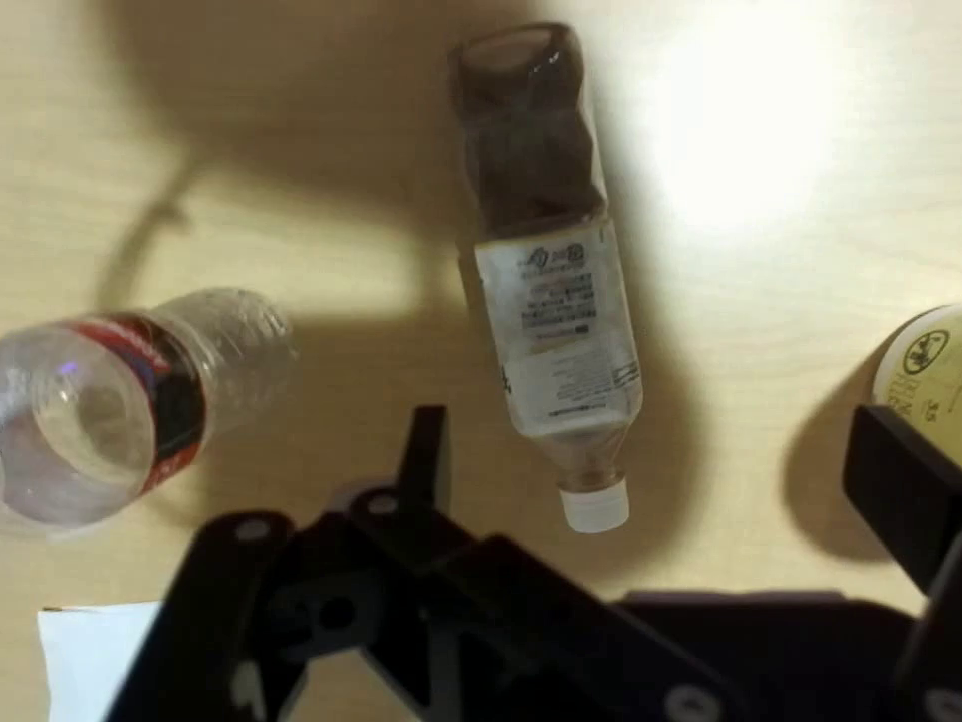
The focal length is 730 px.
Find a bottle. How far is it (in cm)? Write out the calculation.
Pixel: (76, 412)
Opposite edges: (57, 322), (99, 521)
Apparent size = sqrt((99 - 57)^2 + (521 - 322)^2) = 203 px
Physical size: about 6.6 cm
Depth = focal length * physical size / apparent size = 730 * 6.6 / 203 = 23.7 cm
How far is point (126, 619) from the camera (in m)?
0.43
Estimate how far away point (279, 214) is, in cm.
37.8
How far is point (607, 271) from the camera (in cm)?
29.8
